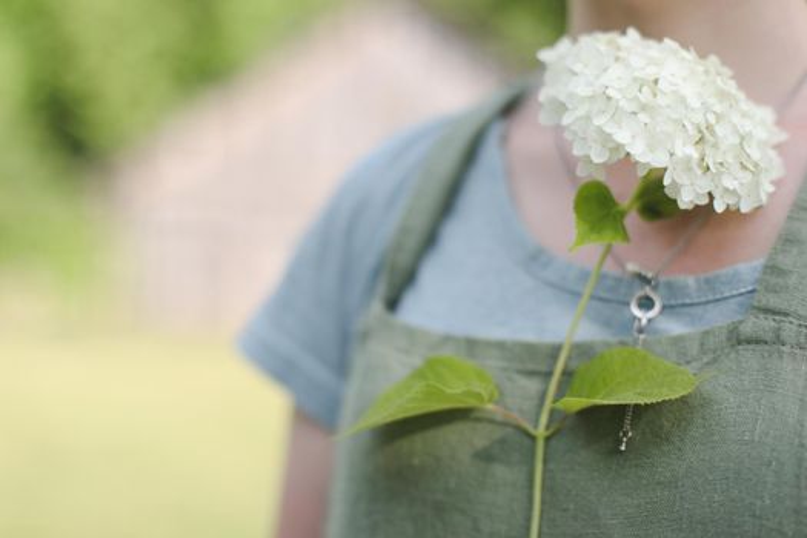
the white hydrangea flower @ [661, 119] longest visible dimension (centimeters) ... 12.3
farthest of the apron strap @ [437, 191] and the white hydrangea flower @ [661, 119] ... apron strap
